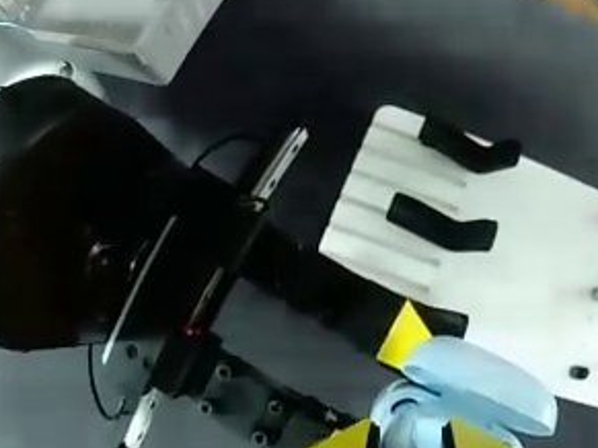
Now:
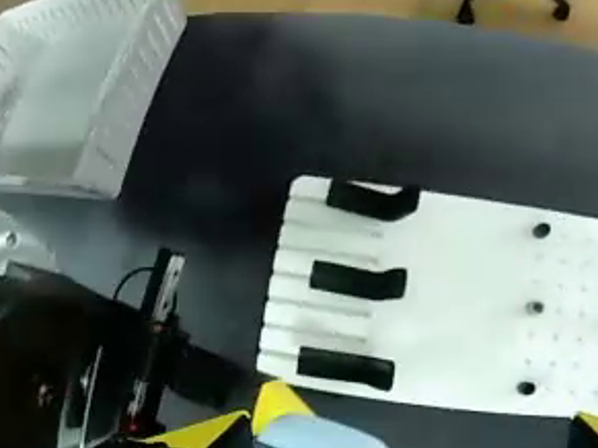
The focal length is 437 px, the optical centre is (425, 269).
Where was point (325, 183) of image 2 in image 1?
[417, 119]
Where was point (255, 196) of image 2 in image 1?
[330, 116]
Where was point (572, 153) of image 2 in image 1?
out of view
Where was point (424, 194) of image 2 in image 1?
[521, 153]
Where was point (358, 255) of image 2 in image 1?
[437, 200]
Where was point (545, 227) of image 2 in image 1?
out of view
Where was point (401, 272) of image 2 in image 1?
[492, 224]
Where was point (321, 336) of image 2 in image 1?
[382, 274]
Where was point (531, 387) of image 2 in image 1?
[584, 372]
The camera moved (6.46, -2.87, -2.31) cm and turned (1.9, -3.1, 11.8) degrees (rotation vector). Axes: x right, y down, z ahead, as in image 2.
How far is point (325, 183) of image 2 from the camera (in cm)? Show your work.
In image 1: (417, 119)
Lens distortion: too large to triangulate
Depth by eye ~ 33.3 cm
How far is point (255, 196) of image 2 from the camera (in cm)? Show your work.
In image 1: (330, 116)
Lens distortion: too large to triangulate
Depth by eye ~ 33.7 cm
